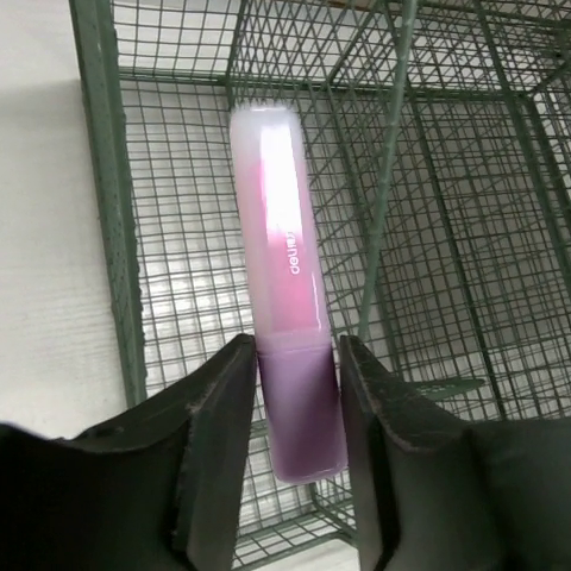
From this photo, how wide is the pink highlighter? 0.9 in
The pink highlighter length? 4.5 in
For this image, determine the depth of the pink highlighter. 5.4 in
